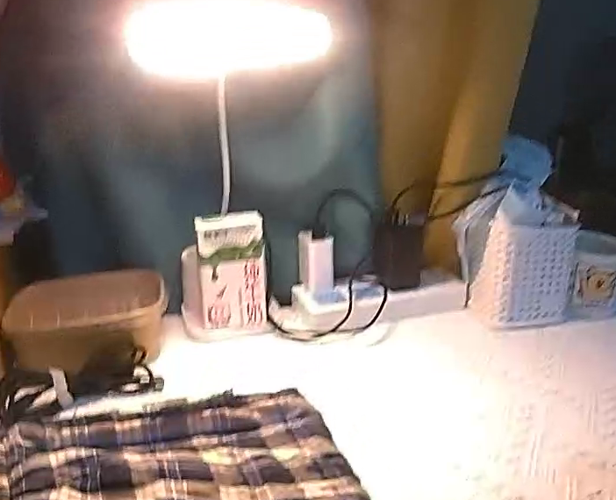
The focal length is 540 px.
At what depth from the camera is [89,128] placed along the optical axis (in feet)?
1.636

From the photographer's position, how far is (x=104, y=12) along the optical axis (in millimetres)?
449

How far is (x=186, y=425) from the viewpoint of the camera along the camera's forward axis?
33.4cm

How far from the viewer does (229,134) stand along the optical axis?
515 millimetres

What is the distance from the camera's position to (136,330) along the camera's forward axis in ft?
1.533

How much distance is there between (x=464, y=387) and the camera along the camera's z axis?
438 millimetres

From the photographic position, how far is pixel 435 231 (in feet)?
1.947

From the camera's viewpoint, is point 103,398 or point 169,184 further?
point 169,184

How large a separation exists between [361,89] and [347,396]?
27.8 centimetres

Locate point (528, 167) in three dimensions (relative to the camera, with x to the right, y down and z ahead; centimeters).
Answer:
(25.7, -10.8, 60.5)

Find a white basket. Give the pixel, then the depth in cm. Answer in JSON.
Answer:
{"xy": [524, 272], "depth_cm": 51.9}

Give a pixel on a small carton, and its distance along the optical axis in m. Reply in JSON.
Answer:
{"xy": [230, 272], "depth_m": 0.518}

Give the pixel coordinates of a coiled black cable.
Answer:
(72, 382)

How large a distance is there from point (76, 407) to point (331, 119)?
1.118 feet

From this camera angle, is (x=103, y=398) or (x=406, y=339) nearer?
(x=103, y=398)

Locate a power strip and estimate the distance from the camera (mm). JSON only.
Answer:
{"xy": [335, 303], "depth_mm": 548}

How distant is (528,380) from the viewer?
0.443 m

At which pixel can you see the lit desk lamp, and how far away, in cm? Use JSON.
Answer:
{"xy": [227, 39], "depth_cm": 40.7}

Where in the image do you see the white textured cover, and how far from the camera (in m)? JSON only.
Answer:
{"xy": [581, 456], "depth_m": 0.341}

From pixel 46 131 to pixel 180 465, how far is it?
1.254 ft

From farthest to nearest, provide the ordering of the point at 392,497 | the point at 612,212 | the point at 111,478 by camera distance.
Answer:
1. the point at 612,212
2. the point at 392,497
3. the point at 111,478

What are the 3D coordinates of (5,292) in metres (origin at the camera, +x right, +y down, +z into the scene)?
(-0.304, 0.026, 0.480)

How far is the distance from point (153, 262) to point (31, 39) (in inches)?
10.92
